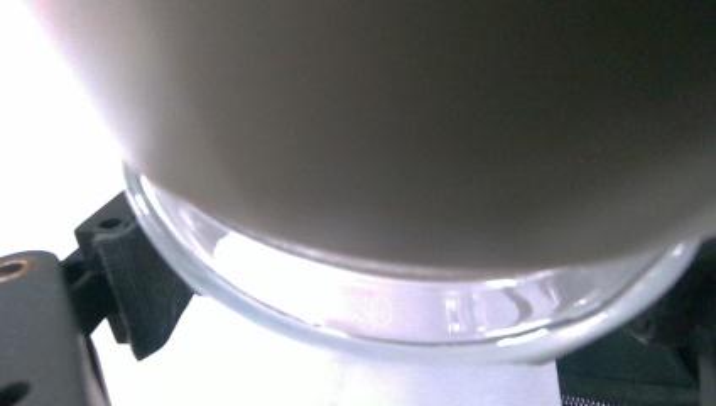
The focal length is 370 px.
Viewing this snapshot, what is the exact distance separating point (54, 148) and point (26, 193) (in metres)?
0.035

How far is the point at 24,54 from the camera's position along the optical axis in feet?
0.864

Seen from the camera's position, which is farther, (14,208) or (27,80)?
(27,80)

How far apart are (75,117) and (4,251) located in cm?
9.6

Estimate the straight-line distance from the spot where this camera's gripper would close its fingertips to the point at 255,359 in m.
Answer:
0.110

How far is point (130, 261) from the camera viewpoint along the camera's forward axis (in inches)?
2.83

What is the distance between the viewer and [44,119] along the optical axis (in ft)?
0.766

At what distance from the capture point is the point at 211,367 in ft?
0.541

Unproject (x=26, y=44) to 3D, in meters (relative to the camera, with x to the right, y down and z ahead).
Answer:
(-0.245, -0.117, 0.269)

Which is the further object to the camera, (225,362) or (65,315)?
(225,362)

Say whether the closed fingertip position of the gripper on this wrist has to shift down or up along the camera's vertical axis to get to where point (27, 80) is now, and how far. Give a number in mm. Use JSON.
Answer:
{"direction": "up", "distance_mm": 80}

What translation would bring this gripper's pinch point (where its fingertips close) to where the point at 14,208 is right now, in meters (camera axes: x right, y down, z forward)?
(-0.190, 0.008, 0.089)

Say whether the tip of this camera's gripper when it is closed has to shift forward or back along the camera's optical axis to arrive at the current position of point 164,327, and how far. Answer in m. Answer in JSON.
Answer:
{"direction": "back", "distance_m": 0.028}

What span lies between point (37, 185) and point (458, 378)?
0.819 ft

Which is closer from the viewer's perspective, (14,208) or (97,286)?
(97,286)

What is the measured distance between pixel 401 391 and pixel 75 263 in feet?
0.460

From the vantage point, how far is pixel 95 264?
7.4cm

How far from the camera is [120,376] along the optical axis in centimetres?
16.0

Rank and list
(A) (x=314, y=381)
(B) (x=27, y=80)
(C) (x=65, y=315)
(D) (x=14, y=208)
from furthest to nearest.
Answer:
(B) (x=27, y=80)
(D) (x=14, y=208)
(A) (x=314, y=381)
(C) (x=65, y=315)

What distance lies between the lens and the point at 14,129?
0.227 metres

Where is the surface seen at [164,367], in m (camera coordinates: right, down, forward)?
(-0.087, 0.074, 0.163)

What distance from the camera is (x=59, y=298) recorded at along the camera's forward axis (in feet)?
0.206

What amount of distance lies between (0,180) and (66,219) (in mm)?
48

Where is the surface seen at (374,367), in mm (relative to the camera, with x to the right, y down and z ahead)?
(7, 77, 170)

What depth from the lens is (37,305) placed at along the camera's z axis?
0.200 ft

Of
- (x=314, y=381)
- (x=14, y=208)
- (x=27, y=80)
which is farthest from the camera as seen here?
(x=27, y=80)

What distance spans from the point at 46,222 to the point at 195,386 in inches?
4.88
